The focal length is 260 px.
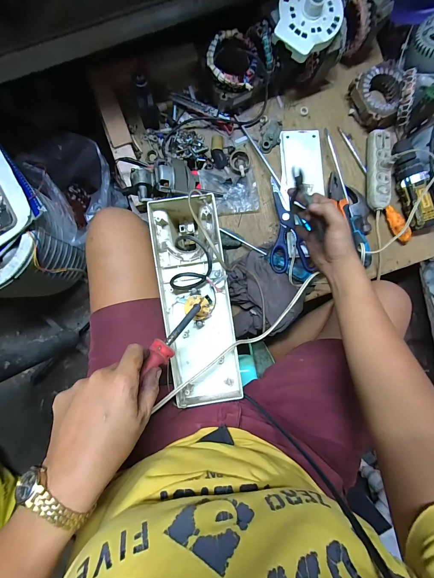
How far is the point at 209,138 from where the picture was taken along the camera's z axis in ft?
1.90

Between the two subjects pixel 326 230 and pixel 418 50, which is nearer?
pixel 326 230

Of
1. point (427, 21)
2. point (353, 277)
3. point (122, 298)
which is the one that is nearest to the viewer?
point (353, 277)

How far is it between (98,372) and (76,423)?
4.5cm

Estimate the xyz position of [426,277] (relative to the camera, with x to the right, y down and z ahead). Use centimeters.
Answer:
(60.8, -3.3, 76.9)

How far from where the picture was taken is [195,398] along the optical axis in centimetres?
38.9

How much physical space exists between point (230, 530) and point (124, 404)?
0.13 m

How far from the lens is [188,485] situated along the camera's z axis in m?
0.25

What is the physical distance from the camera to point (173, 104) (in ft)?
1.83

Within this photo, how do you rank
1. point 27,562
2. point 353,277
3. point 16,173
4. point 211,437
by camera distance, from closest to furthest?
1. point 27,562
2. point 211,437
3. point 353,277
4. point 16,173

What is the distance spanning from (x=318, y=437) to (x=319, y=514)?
21.1 cm

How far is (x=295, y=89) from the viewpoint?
1.905ft

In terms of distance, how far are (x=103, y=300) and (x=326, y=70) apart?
630 mm

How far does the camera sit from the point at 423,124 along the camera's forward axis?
595mm

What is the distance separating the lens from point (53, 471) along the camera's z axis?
0.21 metres

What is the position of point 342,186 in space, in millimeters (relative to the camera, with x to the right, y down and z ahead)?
(270, -221, 569)

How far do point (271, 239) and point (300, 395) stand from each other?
324 millimetres

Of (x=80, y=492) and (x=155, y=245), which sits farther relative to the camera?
(x=155, y=245)

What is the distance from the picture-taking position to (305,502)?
209mm

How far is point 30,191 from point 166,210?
319 mm

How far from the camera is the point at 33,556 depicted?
194 millimetres

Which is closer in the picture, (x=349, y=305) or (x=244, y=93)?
(x=349, y=305)

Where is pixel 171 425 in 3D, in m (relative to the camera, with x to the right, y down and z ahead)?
(-0.060, 0.182, 0.353)
